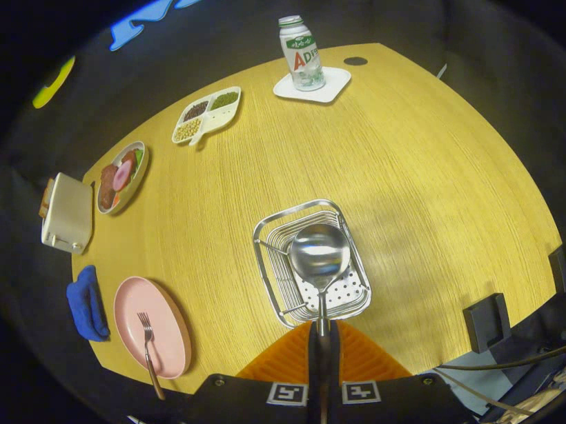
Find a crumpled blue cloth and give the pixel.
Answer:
(87, 304)

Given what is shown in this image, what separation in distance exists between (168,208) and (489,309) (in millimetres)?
515

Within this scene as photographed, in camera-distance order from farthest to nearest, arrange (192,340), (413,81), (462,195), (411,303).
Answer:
(413,81)
(192,340)
(462,195)
(411,303)

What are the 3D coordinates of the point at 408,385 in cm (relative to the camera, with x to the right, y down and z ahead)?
(4.2, 7.1, 4.7)

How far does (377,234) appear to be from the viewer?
0.249 meters

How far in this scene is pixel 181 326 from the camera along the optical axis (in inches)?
10.34

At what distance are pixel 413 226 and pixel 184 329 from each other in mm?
353

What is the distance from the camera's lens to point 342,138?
0.320m

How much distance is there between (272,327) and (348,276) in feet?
0.399

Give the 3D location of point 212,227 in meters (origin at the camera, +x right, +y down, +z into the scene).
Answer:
(-0.107, 0.024, 0.328)

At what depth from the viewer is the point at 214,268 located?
0.989 ft

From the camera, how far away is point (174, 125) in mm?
495

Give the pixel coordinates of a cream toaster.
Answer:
(67, 213)

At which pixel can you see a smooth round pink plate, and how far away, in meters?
(151,326), 0.295 meters

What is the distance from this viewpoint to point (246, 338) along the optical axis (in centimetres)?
25.0

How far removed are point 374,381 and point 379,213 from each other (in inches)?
9.13

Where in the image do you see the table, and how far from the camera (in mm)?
(431, 185), 250 mm

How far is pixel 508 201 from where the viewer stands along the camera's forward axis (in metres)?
0.201

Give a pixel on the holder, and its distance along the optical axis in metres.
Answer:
(345,291), 0.228 metres

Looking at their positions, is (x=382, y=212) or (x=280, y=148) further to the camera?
(x=280, y=148)

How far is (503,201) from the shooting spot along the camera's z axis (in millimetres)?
204

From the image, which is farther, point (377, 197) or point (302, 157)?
point (302, 157)

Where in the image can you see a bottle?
(301,53)
